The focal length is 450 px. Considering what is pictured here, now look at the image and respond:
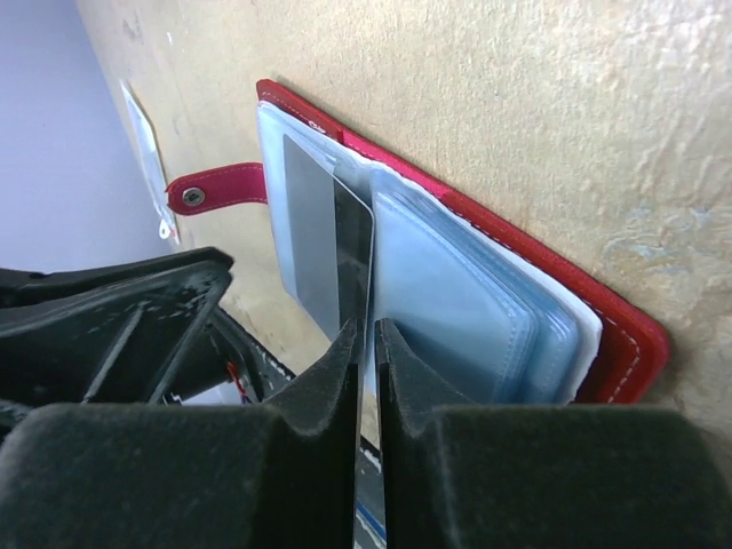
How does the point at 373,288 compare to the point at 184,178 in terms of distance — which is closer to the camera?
the point at 373,288

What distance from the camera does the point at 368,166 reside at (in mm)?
124

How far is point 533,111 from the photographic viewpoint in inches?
3.30

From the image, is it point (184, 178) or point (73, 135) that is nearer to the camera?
point (184, 178)

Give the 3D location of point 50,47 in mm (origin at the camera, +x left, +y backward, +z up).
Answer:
(419, -575, 302)

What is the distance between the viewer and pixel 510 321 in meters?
0.091

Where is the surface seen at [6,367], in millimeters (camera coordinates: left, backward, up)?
(136, -164, -32)

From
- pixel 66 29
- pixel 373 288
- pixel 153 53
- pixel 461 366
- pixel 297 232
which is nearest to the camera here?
pixel 461 366

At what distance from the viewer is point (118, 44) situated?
0.411 meters

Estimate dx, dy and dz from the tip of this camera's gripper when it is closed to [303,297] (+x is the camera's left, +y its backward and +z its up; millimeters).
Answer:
(30, -52, 8)

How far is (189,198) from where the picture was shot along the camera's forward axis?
189 millimetres

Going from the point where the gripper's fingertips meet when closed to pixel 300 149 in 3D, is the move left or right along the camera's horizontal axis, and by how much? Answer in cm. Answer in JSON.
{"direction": "left", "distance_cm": 2.3}

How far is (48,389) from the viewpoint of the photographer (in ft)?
0.565

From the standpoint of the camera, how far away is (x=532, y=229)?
95mm

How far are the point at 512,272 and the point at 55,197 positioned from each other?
0.707 m

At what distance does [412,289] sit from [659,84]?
72 millimetres

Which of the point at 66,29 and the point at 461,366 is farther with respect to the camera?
the point at 66,29

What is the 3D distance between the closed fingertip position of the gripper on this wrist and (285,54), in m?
0.099

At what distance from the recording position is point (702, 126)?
0.205ft

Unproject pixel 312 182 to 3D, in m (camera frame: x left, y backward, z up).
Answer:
(0.020, -0.148, 0.032)

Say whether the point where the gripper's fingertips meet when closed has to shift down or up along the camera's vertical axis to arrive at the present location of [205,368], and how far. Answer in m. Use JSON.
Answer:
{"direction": "down", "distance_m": 0.075}

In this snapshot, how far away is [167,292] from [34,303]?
59mm

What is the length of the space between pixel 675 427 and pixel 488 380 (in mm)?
71

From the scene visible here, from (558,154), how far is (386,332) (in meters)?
0.066

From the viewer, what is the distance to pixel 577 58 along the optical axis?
0.241 ft

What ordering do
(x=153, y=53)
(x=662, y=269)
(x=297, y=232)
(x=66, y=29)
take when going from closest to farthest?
(x=662, y=269), (x=297, y=232), (x=153, y=53), (x=66, y=29)

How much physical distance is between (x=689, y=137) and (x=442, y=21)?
0.055 m
